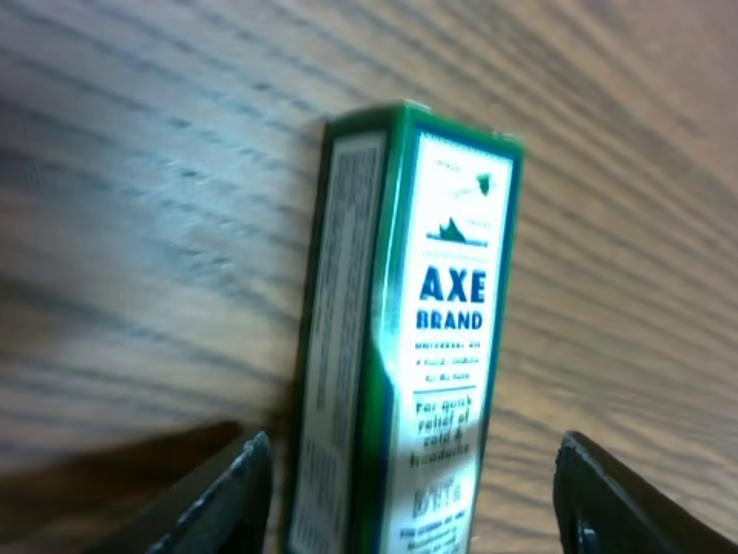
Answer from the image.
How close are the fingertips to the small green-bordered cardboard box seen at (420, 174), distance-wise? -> ~53 millimeters
